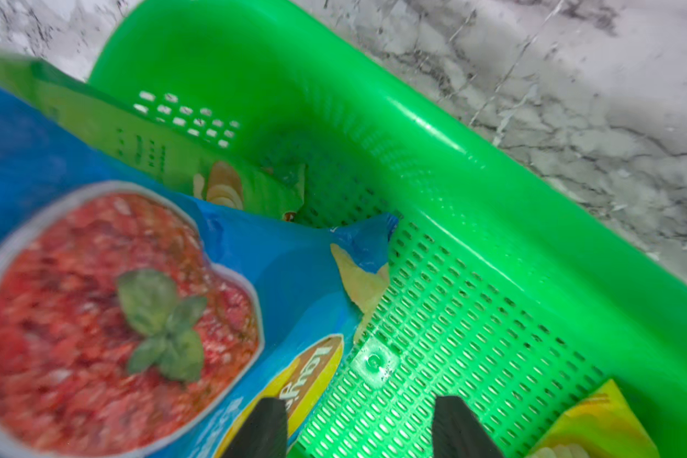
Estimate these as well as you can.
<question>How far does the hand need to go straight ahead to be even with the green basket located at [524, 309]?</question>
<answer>109mm ahead.</answer>
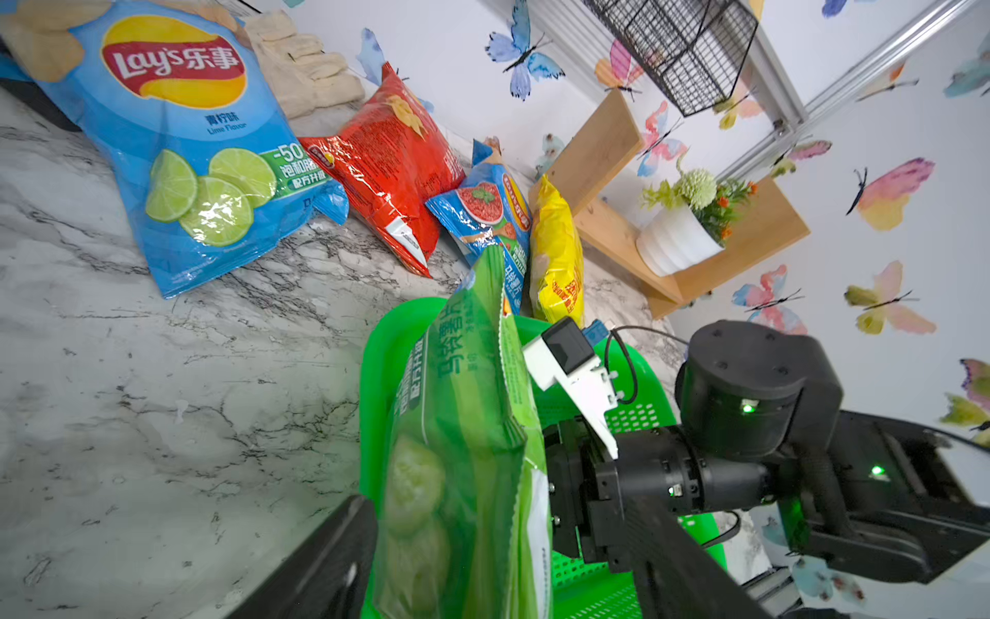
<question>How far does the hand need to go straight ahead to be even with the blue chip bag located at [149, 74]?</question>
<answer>214mm ahead.</answer>
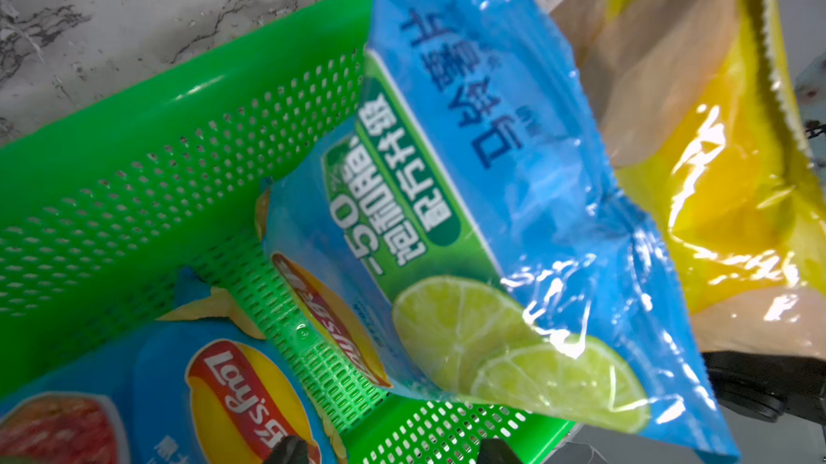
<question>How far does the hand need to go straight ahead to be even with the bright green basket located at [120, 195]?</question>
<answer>81mm ahead.</answer>
